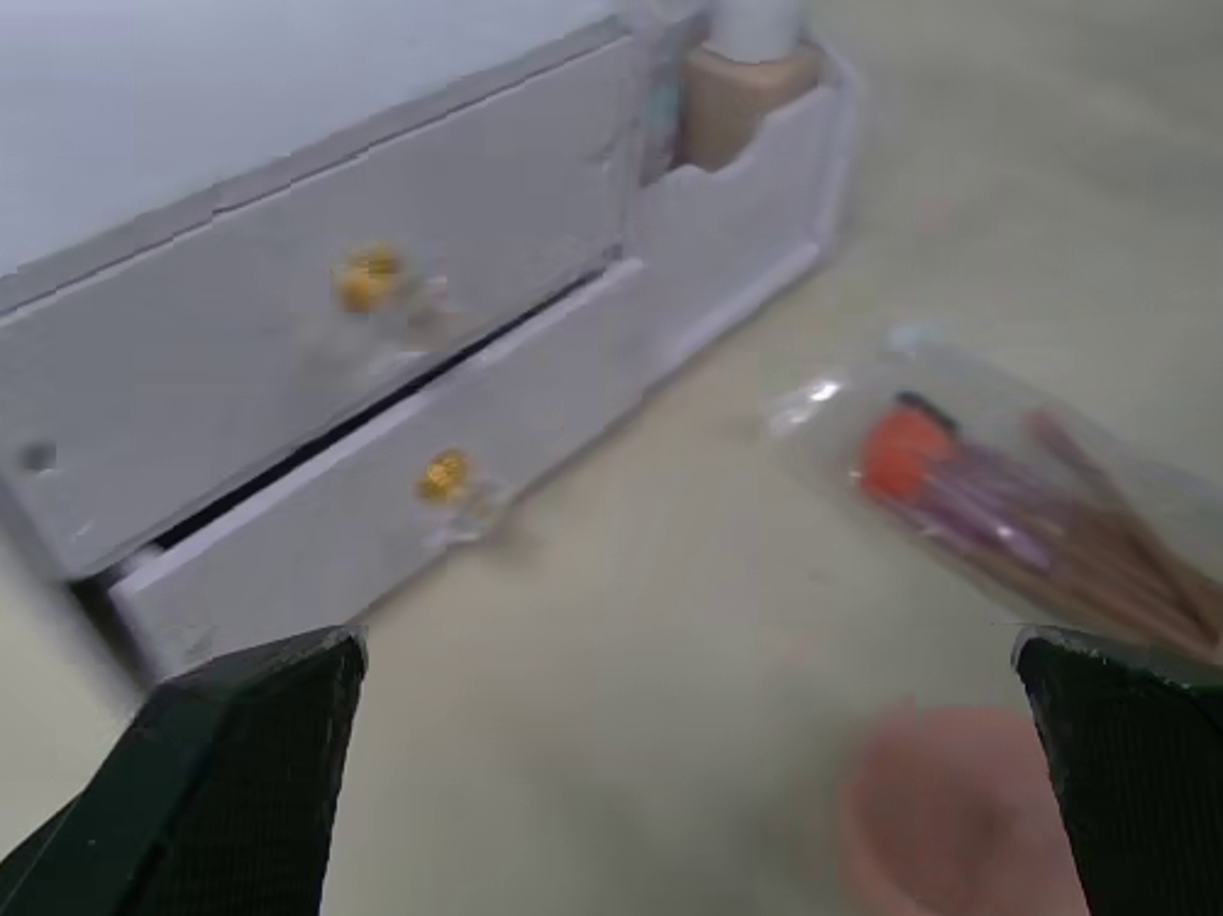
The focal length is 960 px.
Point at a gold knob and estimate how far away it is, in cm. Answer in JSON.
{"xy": [443, 482], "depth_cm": 23.0}
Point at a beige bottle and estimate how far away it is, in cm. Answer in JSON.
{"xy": [757, 62], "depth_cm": 28.7}
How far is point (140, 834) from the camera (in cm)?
6.0
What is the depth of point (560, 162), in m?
0.209
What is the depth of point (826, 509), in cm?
27.4
